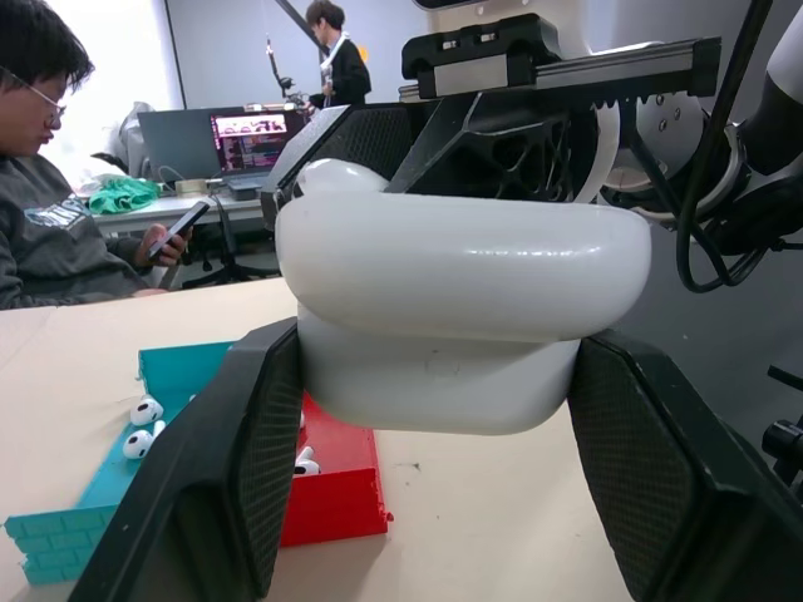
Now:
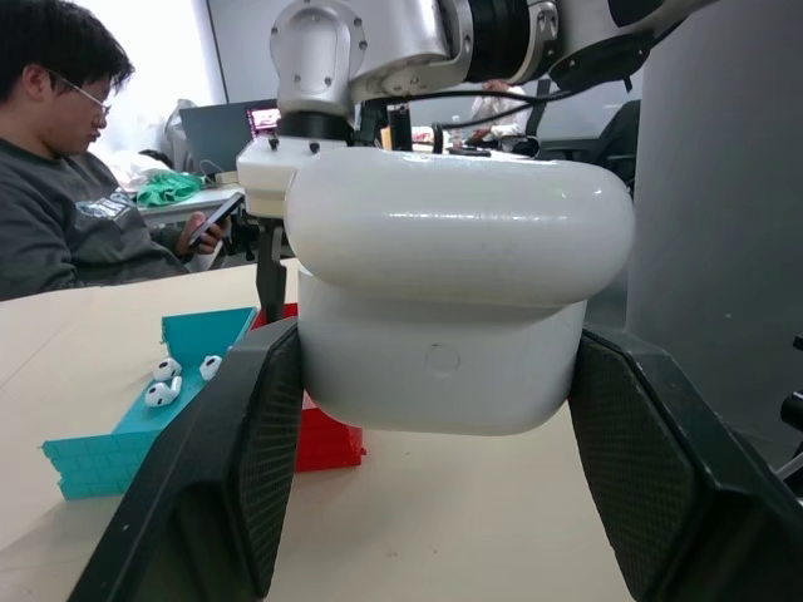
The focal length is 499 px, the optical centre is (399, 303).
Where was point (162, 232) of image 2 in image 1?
[118, 243]
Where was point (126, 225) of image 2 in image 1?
[79, 235]
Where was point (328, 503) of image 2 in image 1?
[352, 579]
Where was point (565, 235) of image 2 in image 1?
moved
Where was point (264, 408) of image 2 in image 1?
on the gripper
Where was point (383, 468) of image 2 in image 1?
[409, 532]
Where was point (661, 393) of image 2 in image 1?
on the gripper
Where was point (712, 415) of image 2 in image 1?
on the gripper
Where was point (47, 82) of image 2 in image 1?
out of view
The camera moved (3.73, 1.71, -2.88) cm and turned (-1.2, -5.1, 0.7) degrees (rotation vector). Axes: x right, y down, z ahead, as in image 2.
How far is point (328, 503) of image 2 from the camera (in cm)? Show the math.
In image 1: (352, 579)
Lens distortion: small
Without the rotation = (352, 579) rotated by (1.2, 5.1, -0.7) degrees = (400, 565)
Shift in x = 400 - 328 = 72 px
Pixels from centre = 400 - 399 = 1 px
Depth = (focal length * move right - pixels from centre * move ahead) / shift = (499 * 3.73 - 1 * (-2.88)) / 72 = (1861.27 - (-2.88)) / 72 = 1864.15 / 72 = 25.9 cm
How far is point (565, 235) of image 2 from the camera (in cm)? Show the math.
In image 1: it moved, so can't triangulate
Depth ~ 7.0 cm
